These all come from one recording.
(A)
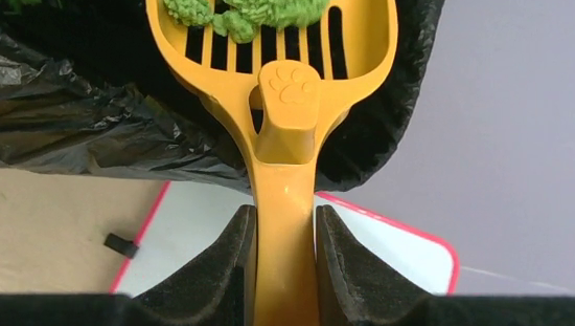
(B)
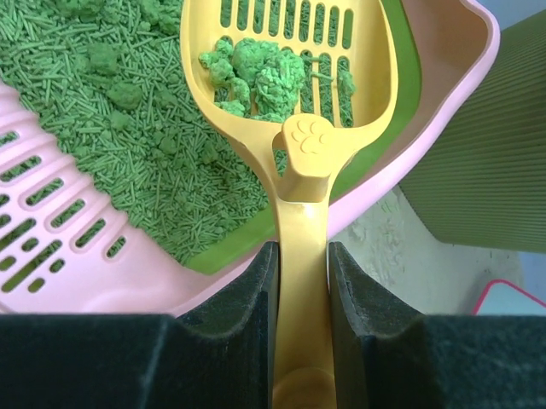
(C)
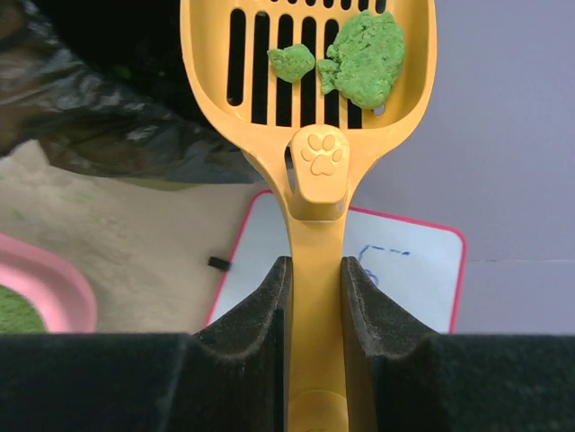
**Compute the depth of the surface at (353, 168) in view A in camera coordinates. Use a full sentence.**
Relative to the camera, the surface at (353, 168) in view A sits at a depth of 20.8 centimeters.

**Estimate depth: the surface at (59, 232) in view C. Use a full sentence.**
The distance from the camera to the surface at (59, 232) in view C is 45.3 centimeters.

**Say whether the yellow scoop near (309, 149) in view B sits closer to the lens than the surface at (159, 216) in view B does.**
yes

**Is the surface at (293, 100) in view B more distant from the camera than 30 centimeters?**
no

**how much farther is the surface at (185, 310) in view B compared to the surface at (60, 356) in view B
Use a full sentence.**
Measured from the camera, the surface at (185, 310) in view B sits behind the surface at (60, 356) in view B by 13.3 centimeters.

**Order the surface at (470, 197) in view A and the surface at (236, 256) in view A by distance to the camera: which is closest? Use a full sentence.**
Of the surface at (470, 197) in view A and the surface at (236, 256) in view A, the lower depth value goes to the surface at (236, 256) in view A.

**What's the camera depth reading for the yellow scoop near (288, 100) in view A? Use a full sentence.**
From the lens, the yellow scoop near (288, 100) in view A is about 13.9 centimeters away.

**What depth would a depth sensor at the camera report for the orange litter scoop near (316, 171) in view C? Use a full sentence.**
From the look of it, the orange litter scoop near (316, 171) in view C is 12.5 centimeters from the camera.

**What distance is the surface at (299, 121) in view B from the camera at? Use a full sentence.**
The depth of the surface at (299, 121) in view B is 13.8 centimeters.

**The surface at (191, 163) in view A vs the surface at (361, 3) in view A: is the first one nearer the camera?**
yes

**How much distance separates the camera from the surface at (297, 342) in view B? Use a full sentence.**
Relative to the camera, the surface at (297, 342) in view B sits at a depth of 12.5 centimeters.

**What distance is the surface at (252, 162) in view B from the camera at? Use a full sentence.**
Measured from the camera, the surface at (252, 162) in view B is 15.4 centimeters away.

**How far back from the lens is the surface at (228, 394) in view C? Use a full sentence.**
The surface at (228, 394) in view C lies at roughly 4.8 centimeters from the camera.

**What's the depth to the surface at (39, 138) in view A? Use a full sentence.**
The surface at (39, 138) in view A lies at roughly 12.7 centimeters from the camera.

